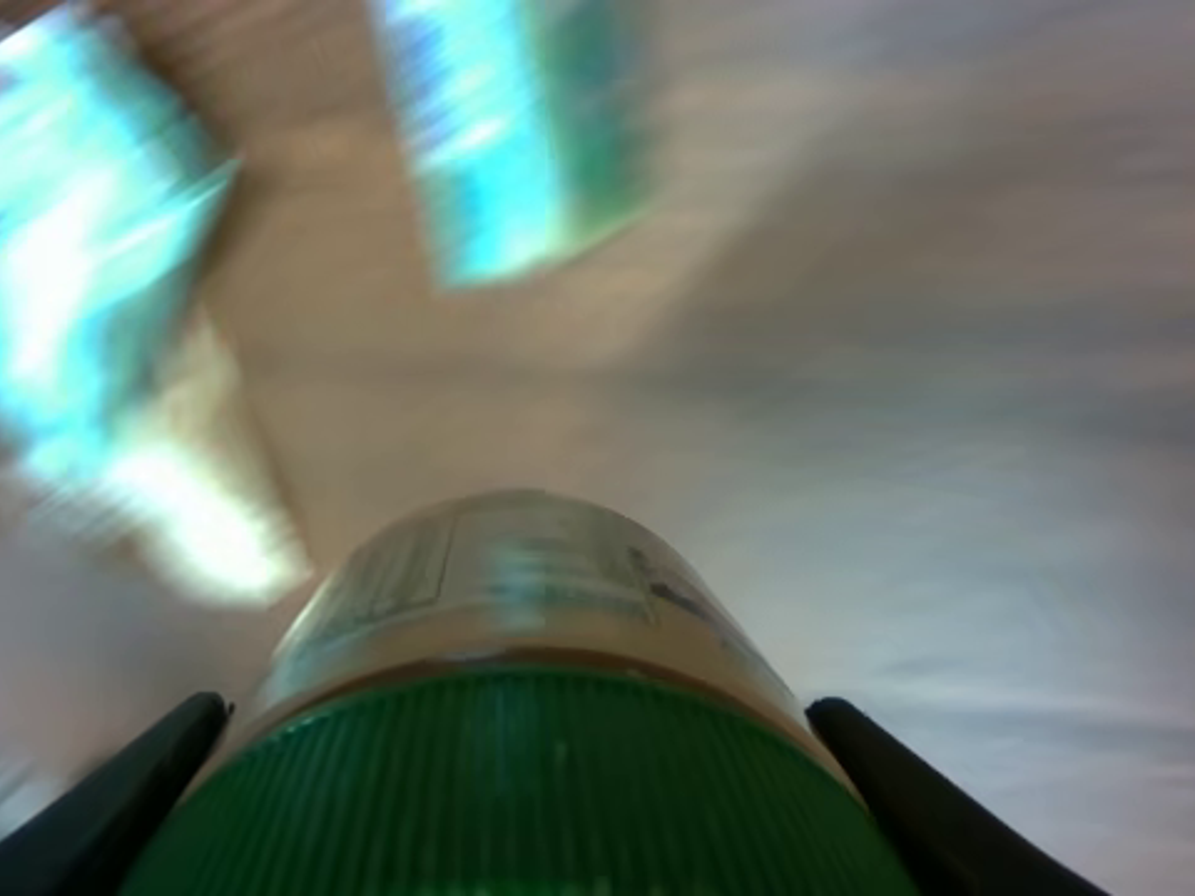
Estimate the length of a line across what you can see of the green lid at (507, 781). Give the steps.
Physical size: about 5.4 cm
Edge pixels: (207, 781), (835, 781)
Size in the image = 835 - 207 = 628 px
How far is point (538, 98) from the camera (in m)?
0.16
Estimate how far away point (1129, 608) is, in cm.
19.9
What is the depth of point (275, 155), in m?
0.26
